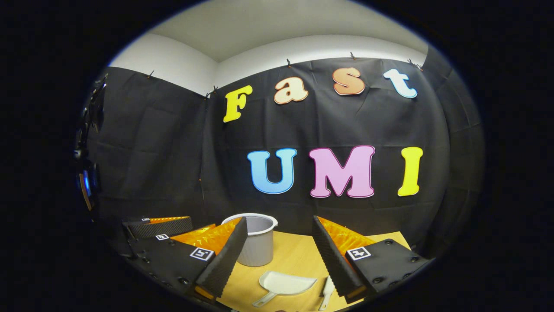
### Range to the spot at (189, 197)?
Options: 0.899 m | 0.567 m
0.899 m

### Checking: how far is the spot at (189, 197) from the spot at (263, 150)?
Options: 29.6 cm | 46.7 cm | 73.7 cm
73.7 cm

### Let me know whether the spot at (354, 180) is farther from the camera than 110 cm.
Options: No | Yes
No

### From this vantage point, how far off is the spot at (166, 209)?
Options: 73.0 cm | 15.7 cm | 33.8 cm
73.0 cm

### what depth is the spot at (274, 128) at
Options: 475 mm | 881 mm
881 mm

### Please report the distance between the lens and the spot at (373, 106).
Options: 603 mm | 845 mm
603 mm

